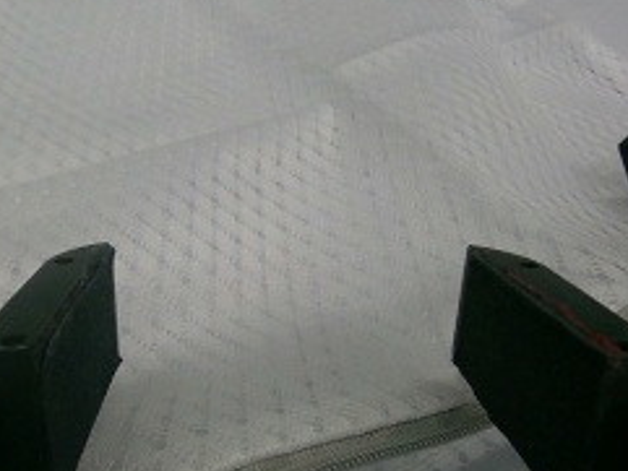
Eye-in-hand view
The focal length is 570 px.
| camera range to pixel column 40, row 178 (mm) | 144 |
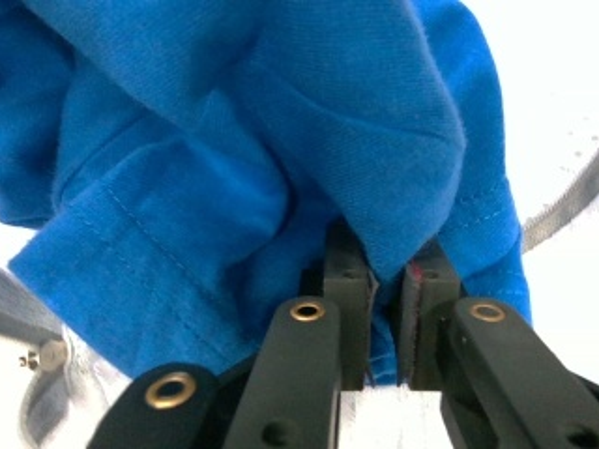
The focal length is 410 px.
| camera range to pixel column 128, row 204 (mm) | 88 |
